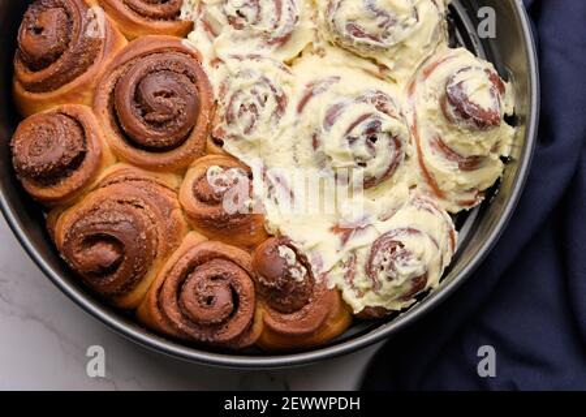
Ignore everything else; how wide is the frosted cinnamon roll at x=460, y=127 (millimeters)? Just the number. 47
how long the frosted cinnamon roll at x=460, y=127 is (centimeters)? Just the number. 7.6
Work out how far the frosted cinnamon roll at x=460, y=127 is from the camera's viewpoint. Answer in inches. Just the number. 25.4
